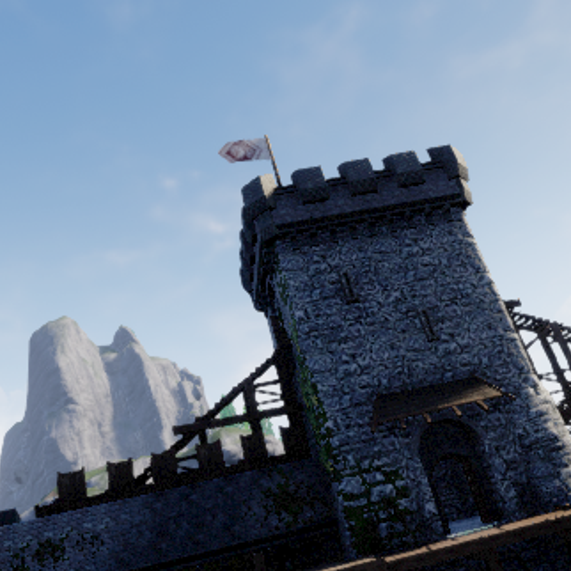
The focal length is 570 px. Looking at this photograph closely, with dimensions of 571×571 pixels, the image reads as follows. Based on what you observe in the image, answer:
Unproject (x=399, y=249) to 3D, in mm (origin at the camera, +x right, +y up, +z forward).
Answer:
(5542, 1905, 28061)

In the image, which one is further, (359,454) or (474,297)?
(474,297)

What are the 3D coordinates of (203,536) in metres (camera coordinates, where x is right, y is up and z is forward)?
(-3.42, -10.08, 24.09)

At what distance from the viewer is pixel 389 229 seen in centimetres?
2842

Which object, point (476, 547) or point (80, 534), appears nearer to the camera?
point (476, 547)

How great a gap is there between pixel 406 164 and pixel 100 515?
21.3 meters

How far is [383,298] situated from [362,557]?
10676 millimetres

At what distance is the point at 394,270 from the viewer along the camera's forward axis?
27.6 m

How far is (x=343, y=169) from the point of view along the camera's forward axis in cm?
2888

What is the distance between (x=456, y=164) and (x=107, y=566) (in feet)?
79.1

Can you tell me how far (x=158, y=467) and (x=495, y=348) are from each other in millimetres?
15947

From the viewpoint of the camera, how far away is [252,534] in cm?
2444

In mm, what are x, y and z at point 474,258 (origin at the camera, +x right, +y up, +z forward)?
(9144, 1478, 28192)

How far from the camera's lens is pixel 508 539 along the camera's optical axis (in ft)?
68.2

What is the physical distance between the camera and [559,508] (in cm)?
2348

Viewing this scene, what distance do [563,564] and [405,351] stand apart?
9487 millimetres

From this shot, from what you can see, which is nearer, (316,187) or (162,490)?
(162,490)

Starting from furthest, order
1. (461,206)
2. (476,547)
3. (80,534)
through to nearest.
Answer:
(461,206), (80,534), (476,547)

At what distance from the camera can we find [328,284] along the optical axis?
27020 millimetres

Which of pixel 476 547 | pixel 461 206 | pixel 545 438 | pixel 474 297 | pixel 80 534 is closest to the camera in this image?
pixel 476 547

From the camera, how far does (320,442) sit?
25.2m

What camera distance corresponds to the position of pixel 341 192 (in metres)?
28.5

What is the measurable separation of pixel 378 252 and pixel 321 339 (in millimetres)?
5315
